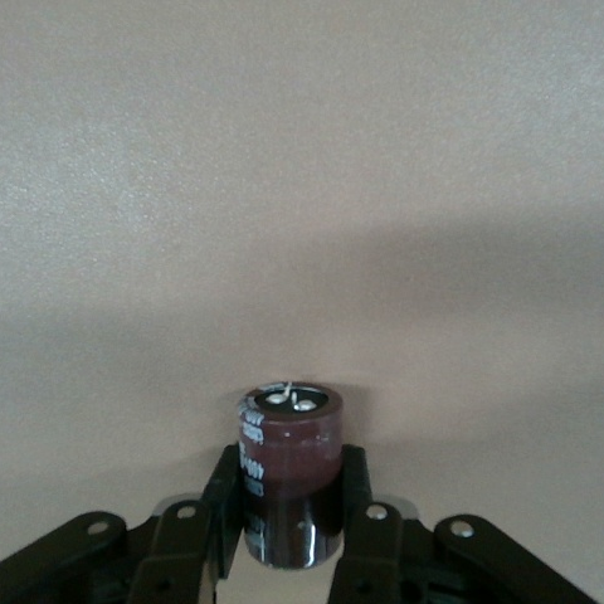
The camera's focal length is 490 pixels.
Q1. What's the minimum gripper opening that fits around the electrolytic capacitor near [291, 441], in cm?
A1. Best guess: 2.7 centimetres.

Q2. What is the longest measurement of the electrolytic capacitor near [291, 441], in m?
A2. Best guess, 0.052 metres.

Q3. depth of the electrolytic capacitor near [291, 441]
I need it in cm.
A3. The electrolytic capacitor near [291, 441] sits about 12.7 centimetres away.

